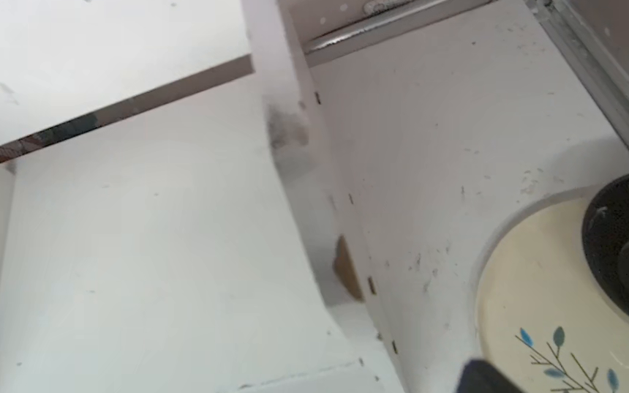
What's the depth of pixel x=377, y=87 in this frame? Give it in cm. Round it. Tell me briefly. I'd estimate 56 cm.
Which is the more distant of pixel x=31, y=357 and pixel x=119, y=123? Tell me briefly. I think pixel x=119, y=123.
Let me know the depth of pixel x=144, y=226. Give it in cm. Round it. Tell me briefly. The camera is 25 cm from pixel x=144, y=226.
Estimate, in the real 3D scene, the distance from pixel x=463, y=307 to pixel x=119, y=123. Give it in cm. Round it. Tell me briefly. Close to 32 cm.
